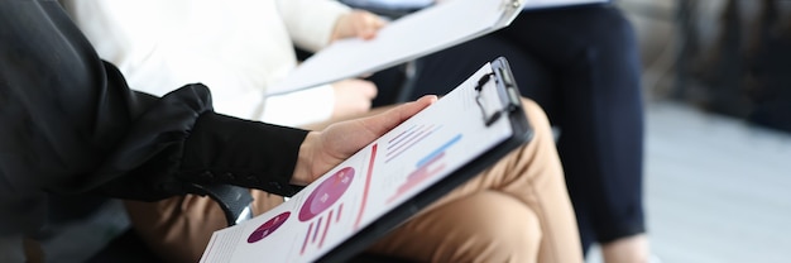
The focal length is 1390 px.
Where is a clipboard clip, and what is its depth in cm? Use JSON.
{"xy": [488, 101], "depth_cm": 173.0}
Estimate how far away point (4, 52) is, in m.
1.932
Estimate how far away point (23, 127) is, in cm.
196.9
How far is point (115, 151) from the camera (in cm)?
202.7
